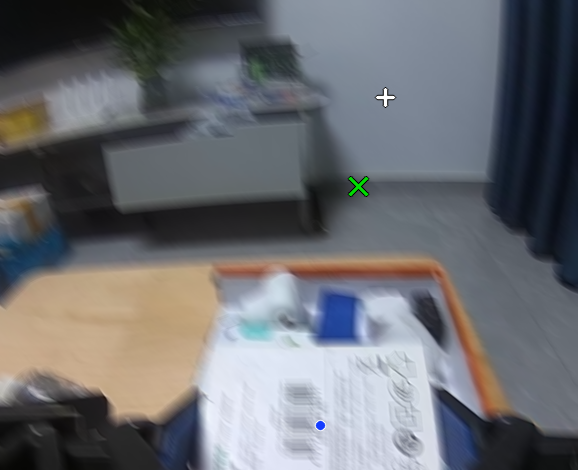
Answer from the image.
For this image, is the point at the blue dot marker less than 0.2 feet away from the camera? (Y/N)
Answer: N
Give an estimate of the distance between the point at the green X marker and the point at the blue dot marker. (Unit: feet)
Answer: ~5.7 feet
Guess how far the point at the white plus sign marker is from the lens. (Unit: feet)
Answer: ~5.4 feet
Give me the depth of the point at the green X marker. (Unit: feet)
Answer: ~5.9 feet
